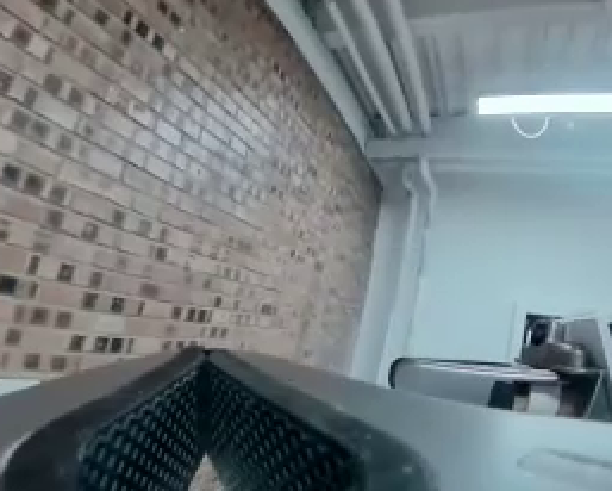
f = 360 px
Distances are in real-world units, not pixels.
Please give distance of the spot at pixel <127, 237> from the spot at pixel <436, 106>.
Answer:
approx. 289.9 cm
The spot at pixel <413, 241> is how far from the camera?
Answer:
approx. 325.4 cm
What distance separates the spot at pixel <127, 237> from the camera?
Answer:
approx. 91.8 cm
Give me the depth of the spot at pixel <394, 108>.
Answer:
approx. 248.2 cm
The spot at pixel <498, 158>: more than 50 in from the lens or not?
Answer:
yes
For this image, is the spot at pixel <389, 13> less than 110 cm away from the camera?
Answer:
no
